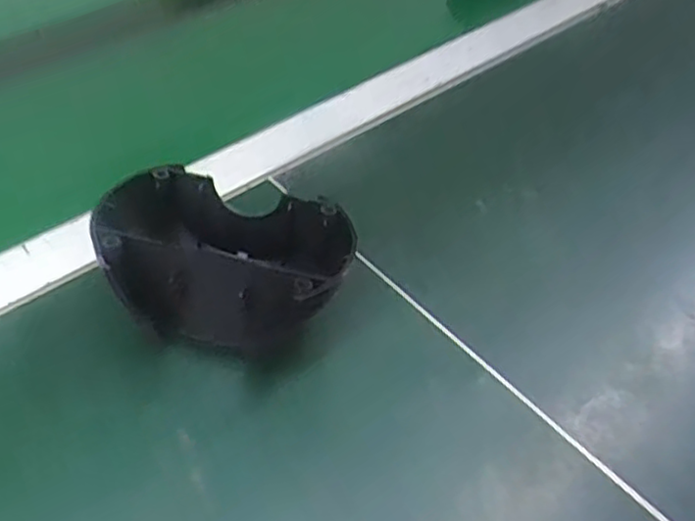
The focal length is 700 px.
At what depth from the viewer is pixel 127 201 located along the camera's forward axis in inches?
14.74

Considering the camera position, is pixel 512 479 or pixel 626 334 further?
pixel 626 334

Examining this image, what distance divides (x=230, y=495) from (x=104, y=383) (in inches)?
3.55

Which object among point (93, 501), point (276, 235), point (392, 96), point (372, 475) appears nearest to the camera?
point (93, 501)

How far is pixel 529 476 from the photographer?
361 mm

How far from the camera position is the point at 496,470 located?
363 millimetres

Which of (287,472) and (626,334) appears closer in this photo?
(287,472)

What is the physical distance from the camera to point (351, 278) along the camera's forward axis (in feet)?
1.41

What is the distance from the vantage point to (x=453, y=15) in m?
0.85

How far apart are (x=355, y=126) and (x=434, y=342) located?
0.20 meters

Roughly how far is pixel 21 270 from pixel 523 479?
308mm

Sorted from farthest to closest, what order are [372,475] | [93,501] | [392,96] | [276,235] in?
[392,96], [276,235], [372,475], [93,501]

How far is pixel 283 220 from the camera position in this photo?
1.287 feet

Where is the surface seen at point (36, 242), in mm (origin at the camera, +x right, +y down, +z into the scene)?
(-193, -11, 425)

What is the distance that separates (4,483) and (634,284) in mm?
382

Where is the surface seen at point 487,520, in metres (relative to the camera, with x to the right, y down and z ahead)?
(0.071, 0.132, 0.354)

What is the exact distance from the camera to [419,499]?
358 millimetres

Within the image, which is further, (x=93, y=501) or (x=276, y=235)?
(x=276, y=235)

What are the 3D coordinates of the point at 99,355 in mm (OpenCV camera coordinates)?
(-134, 51, 371)

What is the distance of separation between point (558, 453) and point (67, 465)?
24.9 centimetres

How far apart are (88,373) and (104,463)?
51 mm

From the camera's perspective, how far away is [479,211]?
49.2 cm

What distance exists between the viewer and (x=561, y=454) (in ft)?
1.21
